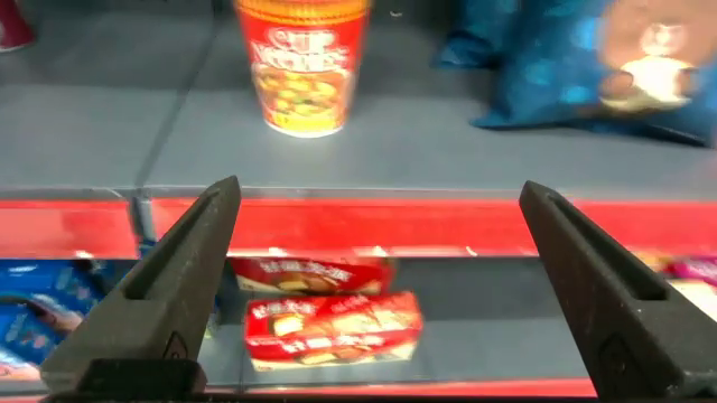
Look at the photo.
**How far away does the spot at (650, 204) sit from the point where this was shot in inches? Tell me briefly.**
Close to 10.2in.

**What's the distance from my viewpoint to the noodle cup near (303, 67) in inches? Answer in a sentence.**
That's 9.4in.

**Measured from the camera, is the spot at (557, 45) farther than the spot at (420, 106)?**
No

**What's the distance to the spot at (71, 190) from the camera position in inches? Answer in a sentence.**
I'd estimate 9.1in.

**I want to know how far the spot at (307, 163) is from the camera. Report lengths in inches. Tell me briefly.**
Roughly 10.4in.

**Compute the depth of the spot at (608, 316) in camera coordinates. Report lengths in inches. Tell me briefly.**
3.1in, roughly.

